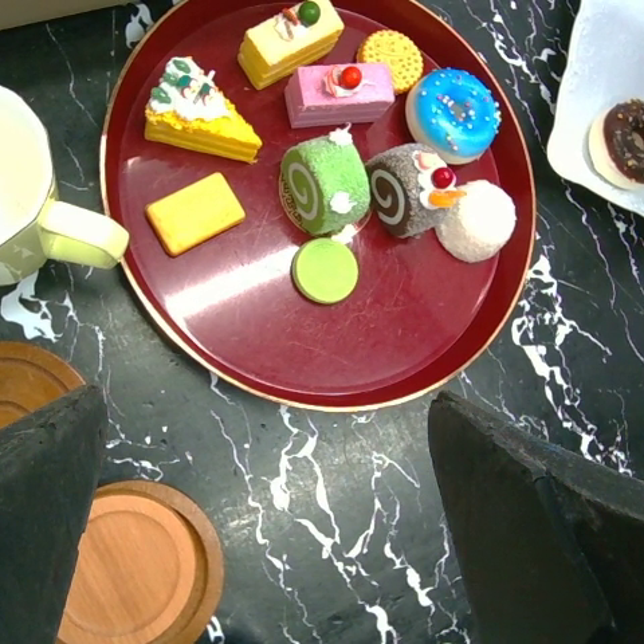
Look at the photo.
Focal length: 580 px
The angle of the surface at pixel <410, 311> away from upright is 90 degrees.
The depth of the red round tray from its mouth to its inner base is 2.1 cm.
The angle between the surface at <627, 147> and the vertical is 86 degrees.
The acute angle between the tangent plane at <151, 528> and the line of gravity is 85 degrees.
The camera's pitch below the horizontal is 69 degrees.
